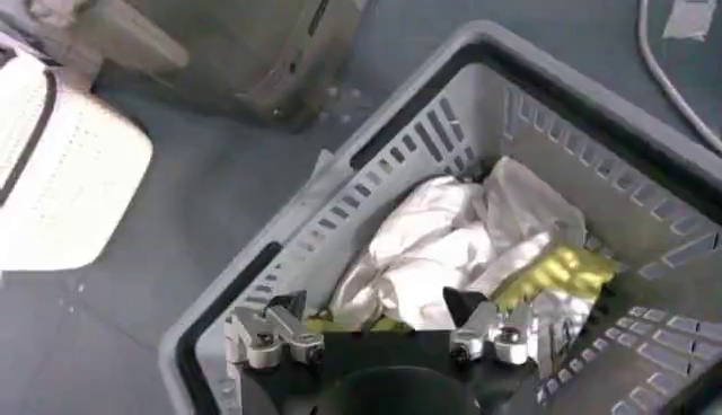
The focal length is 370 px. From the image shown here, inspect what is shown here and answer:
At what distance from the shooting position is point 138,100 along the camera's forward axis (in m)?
0.888

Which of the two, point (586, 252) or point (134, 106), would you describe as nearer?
point (586, 252)

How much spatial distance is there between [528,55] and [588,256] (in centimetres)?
21.1

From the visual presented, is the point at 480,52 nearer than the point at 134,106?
Yes

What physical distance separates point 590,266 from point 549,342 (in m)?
0.085

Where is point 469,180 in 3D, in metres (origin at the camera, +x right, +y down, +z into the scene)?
(0.136, -0.040, 0.471)

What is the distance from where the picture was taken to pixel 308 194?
32.9 centimetres

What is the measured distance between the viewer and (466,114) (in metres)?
0.376

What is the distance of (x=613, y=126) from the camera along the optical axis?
10.20 inches

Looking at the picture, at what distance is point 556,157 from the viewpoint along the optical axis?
0.339 metres

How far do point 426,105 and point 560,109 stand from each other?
0.108m

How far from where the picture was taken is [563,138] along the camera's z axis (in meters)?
0.308

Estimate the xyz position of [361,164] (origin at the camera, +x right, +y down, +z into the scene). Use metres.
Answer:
(0.000, -0.044, 0.337)

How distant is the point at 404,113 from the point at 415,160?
71mm

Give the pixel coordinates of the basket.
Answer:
(282, 282)

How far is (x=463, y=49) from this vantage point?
0.307m

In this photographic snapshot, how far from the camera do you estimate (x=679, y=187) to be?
0.812 ft
